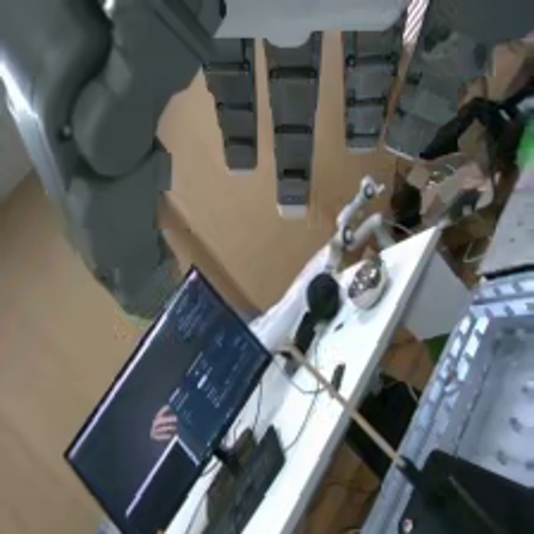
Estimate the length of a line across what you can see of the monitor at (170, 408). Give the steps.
Actual span: about 33.4 cm
Edges: (120, 374), (221, 442)
Span in pixels = sqrt((221 - 120)^2 + (442 - 374)^2) = 122 px
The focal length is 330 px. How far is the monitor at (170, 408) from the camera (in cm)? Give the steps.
Distance = focal length * actual span / span in pixels = 330 * 33.4 / 122 = 90.3 cm
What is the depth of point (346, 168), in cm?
325.7
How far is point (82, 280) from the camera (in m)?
2.521
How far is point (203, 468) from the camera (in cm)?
93.2
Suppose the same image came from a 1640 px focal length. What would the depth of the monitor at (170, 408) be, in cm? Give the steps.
Distance = focal length * actual span / span in pixels = 1640 * 33.4 / 122 = 449.0 cm
